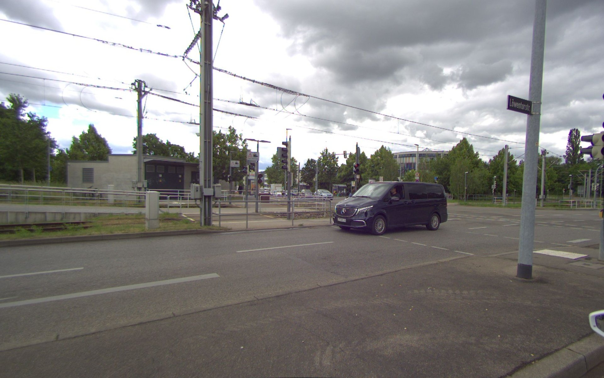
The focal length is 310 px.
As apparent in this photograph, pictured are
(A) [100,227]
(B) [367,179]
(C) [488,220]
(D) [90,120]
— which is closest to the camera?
(A) [100,227]

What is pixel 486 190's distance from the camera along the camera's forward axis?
253 ft

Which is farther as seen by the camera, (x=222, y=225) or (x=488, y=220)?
(x=488, y=220)

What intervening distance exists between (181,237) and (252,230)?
237 cm

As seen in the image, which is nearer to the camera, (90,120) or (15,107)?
(15,107)

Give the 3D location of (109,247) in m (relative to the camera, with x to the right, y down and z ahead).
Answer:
(-4.62, 1.27, 7.33)

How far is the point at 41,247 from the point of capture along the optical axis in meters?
7.12

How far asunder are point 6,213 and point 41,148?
660 inches

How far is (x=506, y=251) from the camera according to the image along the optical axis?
7584mm

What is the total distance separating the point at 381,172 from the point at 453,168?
42.9ft

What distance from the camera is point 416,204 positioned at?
11814 millimetres

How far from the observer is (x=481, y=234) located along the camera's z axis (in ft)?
34.8

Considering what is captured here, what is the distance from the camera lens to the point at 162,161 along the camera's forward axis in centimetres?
2895

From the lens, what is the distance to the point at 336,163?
78.5 m

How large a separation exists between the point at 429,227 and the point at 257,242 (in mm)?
7513

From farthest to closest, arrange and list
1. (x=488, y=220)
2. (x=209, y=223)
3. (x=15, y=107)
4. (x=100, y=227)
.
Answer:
1. (x=15, y=107)
2. (x=488, y=220)
3. (x=209, y=223)
4. (x=100, y=227)

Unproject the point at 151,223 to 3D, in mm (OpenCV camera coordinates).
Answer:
(-5003, 1018, 10141)

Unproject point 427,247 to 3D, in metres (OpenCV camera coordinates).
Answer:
(3.23, 1.41, 8.11)

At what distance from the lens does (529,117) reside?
4878mm

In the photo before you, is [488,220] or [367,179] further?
[367,179]

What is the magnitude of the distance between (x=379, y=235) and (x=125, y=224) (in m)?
8.63

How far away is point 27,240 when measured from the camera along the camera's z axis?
7.70 m

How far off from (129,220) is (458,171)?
53.7m
